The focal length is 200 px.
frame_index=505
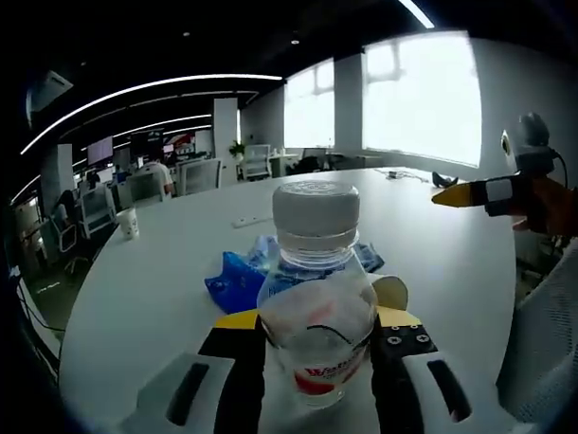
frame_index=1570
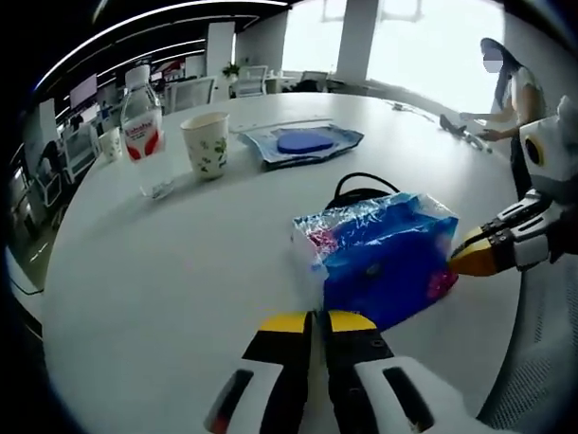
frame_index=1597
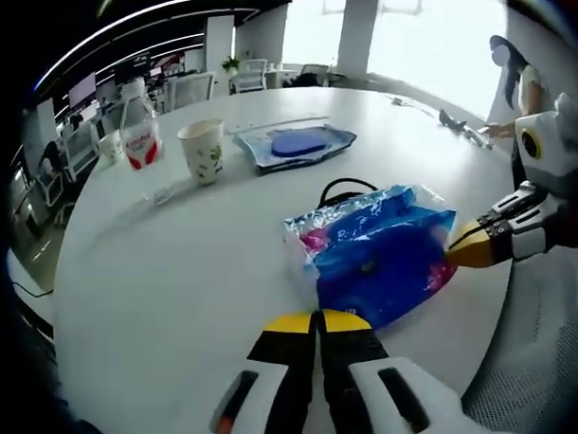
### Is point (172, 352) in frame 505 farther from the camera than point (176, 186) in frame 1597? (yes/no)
no

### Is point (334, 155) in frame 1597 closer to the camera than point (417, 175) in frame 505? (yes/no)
yes

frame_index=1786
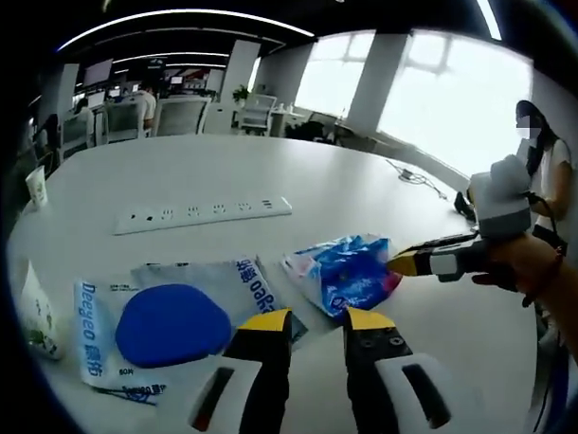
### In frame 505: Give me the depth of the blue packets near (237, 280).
roughly 26.4 cm

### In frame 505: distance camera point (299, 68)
roughly 346.1 cm

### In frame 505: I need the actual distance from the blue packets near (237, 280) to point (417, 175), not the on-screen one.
roughly 142.7 cm

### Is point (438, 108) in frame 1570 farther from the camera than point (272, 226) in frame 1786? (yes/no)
yes

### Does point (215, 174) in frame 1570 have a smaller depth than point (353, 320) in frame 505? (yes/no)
no

